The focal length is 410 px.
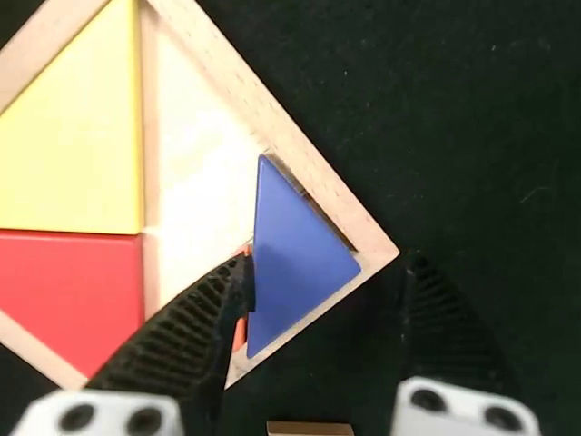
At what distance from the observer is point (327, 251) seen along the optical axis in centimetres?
12.9

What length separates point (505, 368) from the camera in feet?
0.28

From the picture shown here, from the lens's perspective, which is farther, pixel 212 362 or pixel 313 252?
pixel 313 252

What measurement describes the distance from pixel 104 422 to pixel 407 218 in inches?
4.23

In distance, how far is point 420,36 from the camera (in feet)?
0.41

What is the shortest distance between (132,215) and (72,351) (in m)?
0.05

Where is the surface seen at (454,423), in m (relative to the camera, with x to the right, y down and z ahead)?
(0.029, 0.037, 0.072)

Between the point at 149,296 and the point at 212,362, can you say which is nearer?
the point at 212,362

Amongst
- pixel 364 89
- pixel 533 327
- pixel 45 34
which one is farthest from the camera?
pixel 533 327

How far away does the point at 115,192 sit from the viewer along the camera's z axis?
0.405ft

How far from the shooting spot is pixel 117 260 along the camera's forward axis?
0.13m

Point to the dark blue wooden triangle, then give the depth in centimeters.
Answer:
(295, 259), 12.9 centimeters

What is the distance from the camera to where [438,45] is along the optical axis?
0.415 ft

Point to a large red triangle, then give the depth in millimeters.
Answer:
[64, 291], 131 millimeters

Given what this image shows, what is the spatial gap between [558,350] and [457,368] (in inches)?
4.48

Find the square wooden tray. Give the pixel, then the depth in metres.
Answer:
(213, 86), 0.122 metres

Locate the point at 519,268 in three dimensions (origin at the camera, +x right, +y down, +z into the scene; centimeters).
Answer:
(8.6, 2.1, 15.3)

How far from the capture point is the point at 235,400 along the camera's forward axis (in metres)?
0.16

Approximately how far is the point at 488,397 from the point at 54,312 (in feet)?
0.41

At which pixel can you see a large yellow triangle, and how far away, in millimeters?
[73, 136], 117 millimeters

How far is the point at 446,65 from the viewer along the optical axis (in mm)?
128
